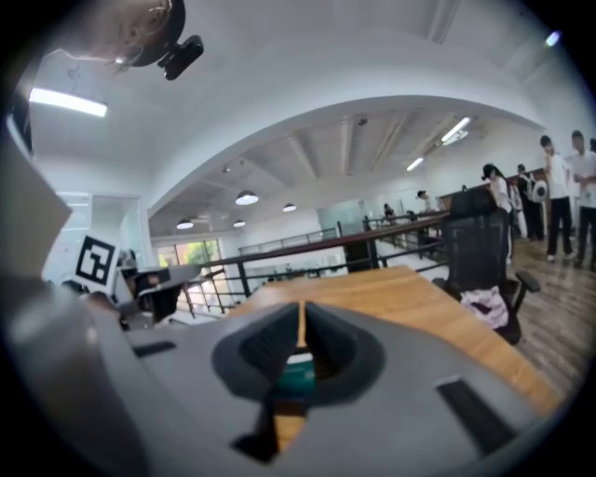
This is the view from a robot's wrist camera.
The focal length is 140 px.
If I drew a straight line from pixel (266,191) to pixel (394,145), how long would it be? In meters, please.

Approximately 5.52 meters

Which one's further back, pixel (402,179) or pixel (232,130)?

Pixel (402,179)

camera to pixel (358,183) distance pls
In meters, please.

Approximately 5.87 meters

